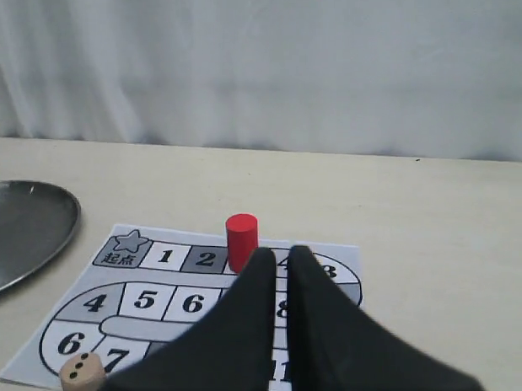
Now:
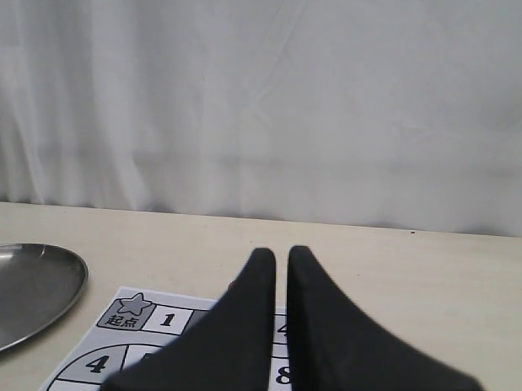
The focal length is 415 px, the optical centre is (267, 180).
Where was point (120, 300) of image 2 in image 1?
[115, 237]
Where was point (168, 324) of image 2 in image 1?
[166, 260]
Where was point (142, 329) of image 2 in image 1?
[139, 266]
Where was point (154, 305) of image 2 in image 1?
[151, 242]
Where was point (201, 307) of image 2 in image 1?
[200, 243]
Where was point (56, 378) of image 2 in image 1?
[54, 318]
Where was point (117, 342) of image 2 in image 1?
[114, 280]
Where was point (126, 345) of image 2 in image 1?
[124, 283]
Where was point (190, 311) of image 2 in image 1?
[188, 247]
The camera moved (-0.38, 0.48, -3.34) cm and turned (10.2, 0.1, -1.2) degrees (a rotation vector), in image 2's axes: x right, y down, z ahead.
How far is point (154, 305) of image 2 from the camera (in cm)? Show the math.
Match in image 1: (151, 242)
Lens distortion: small
Corrected for the turn = (151, 242) rotated by (-10.2, -0.1, 1.2) degrees = (143, 318)
Shift in y = 318 - 305 = 13 px
Pixels from centre = 318 - 180 = 138 px
Depth = (focal length * move down - pixels from centre * move ahead) / shift = (415 * 0.48 - 138 * (-3.34)) / 13 = (199.2 - (-460.92)) / 13 = 660.12 / 13 = 50.8 cm
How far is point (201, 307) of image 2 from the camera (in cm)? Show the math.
Match in image 1: (200, 243)
Lens distortion: small
Corrected for the turn = (200, 243) rotated by (-10.2, -0.1, 1.2) degrees = (194, 320)
Shift in y = 320 - 307 = 13 px
Pixels from centre = 320 - 180 = 140 px
Depth = (focal length * move down - pixels from centre * move ahead) / shift = (415 * 0.48 - 140 * (-3.34)) / 13 = (199.2 - (-467.6)) / 13 = 666.8 / 13 = 51.3 cm
